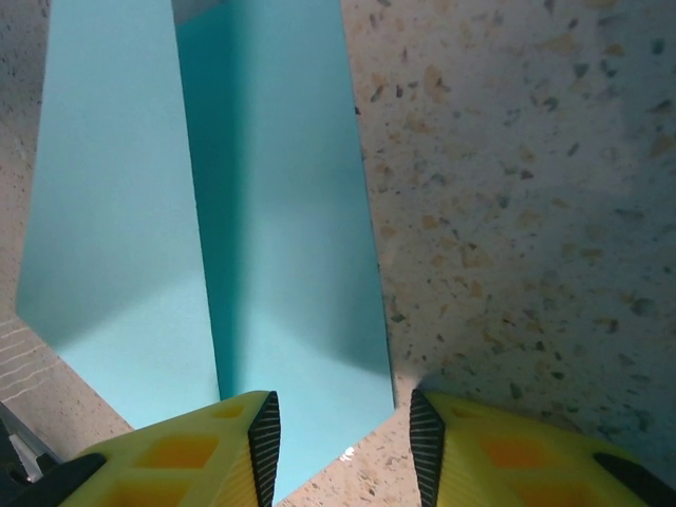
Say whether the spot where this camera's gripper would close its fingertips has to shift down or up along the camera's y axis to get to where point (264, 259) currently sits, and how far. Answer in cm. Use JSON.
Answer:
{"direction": "up", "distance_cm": 3.4}

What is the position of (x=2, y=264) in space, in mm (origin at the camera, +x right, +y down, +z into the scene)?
(-237, 5, 288)

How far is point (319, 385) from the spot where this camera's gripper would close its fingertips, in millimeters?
20

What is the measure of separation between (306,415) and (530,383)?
0.224 feet

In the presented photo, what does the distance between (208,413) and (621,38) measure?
86 millimetres

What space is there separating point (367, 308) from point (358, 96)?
4.4 cm

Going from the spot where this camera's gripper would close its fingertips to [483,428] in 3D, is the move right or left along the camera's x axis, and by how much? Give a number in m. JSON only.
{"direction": "right", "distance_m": 0.023}

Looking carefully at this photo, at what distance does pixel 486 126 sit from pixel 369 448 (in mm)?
85

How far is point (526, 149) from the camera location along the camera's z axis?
62mm

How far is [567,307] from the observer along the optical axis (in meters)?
0.066

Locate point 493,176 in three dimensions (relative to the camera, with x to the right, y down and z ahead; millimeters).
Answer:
(25, -13, 66)

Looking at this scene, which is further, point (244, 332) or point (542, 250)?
point (244, 332)

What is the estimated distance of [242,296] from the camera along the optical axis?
0.120 m

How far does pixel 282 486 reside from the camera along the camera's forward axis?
0.475 ft

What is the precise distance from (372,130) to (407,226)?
0.019m

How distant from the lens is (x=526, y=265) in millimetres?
68

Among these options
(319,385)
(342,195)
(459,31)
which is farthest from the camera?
(319,385)

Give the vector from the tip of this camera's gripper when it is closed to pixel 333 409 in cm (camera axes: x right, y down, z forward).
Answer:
(-0.3, 0.7, 1.9)

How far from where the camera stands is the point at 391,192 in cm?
7.8

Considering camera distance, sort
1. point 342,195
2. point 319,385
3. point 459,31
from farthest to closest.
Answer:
point 319,385, point 342,195, point 459,31

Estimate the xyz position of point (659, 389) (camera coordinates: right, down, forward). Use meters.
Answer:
(0.048, 0.020, 0.062)

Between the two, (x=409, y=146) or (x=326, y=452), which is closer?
(x=409, y=146)

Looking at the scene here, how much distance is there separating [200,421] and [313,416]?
0.171 feet

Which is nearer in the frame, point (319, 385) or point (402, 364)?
point (402, 364)

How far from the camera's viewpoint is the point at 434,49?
0.065 m

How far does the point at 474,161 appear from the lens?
0.067 m

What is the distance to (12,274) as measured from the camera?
0.280m
